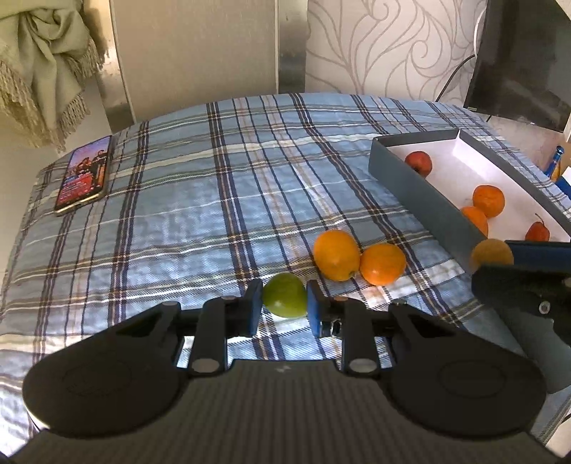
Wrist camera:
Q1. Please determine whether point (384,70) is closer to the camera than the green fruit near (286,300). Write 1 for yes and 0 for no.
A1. 0

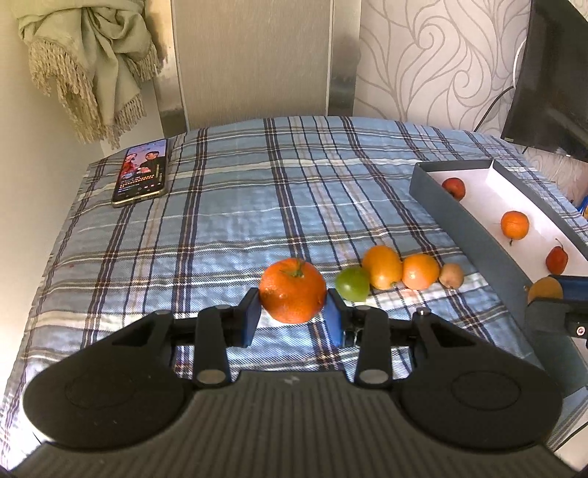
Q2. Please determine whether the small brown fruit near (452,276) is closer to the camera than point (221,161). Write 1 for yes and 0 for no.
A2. 1

